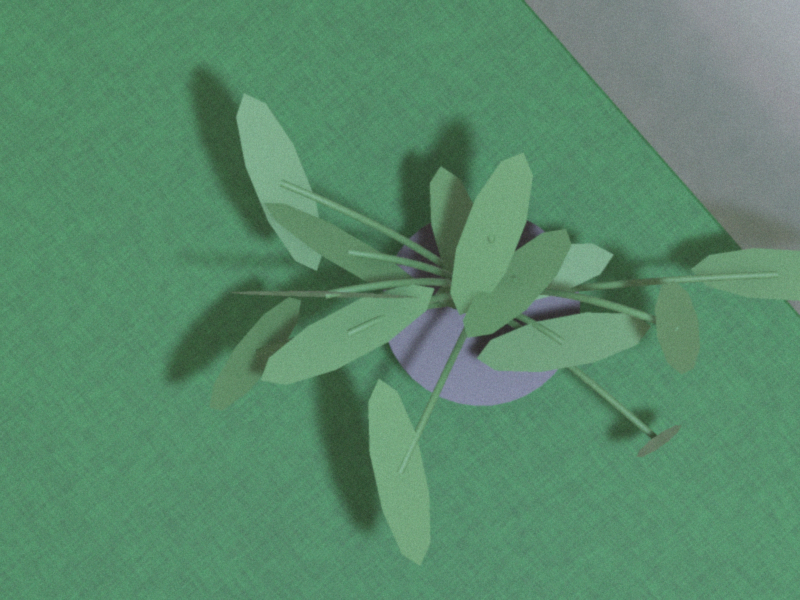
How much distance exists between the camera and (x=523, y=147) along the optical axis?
2.034 meters

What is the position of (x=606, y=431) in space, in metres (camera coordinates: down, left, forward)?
(0.083, -0.130, 2.018)

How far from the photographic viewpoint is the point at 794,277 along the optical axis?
178.9 centimetres

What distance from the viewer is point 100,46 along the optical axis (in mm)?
2039

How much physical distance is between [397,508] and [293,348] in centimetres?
9.8

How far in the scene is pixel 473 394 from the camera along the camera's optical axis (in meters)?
1.913

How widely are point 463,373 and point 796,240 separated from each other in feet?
1.737

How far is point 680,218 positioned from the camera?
6.660 ft

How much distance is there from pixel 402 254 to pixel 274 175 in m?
0.236

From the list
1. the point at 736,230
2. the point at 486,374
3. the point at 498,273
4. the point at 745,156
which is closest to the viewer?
the point at 498,273

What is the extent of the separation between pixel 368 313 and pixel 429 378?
10.20 inches

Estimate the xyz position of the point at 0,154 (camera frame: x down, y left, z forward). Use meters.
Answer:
(-0.092, 0.253, 2.033)

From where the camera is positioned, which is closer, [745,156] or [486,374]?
[486,374]

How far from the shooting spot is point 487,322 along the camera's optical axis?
163.8cm

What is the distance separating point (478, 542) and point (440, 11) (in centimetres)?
33.8

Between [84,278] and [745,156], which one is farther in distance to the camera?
[745,156]

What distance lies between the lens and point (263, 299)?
202.5 cm

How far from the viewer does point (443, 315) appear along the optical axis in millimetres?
1917

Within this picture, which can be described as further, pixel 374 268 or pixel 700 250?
pixel 700 250

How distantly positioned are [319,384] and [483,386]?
147 mm

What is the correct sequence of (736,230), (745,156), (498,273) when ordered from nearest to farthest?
1. (498,273)
2. (745,156)
3. (736,230)

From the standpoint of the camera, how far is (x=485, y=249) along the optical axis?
1.644 metres

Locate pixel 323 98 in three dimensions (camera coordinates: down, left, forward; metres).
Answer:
(-0.128, 0.049, 2.036)
